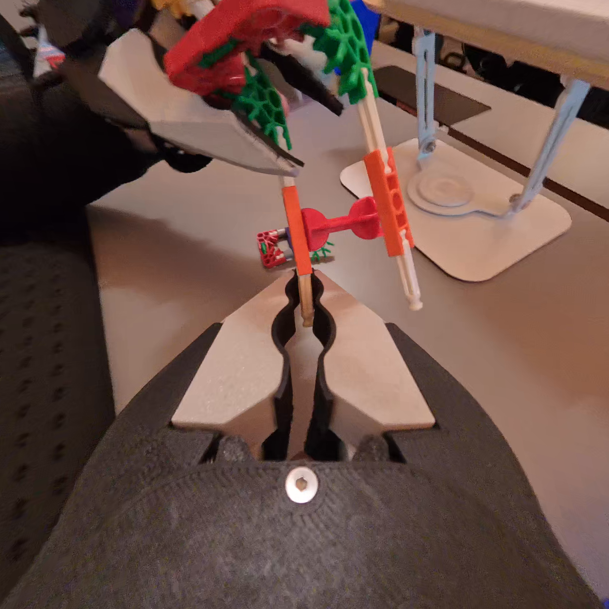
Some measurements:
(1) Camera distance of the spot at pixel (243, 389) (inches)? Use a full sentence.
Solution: The distance from the camera to the spot at pixel (243, 389) comes out to 2.8in.
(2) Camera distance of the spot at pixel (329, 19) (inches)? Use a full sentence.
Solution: The distance from the camera to the spot at pixel (329, 19) comes out to 2.7in.
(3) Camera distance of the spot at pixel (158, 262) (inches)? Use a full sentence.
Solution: The distance from the camera to the spot at pixel (158, 262) comes out to 11.8in.
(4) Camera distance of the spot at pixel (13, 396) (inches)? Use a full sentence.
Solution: The distance from the camera to the spot at pixel (13, 396) comes out to 8.2in.
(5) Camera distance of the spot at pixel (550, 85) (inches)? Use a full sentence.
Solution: The distance from the camera to the spot at pixel (550, 85) comes out to 56.0in.
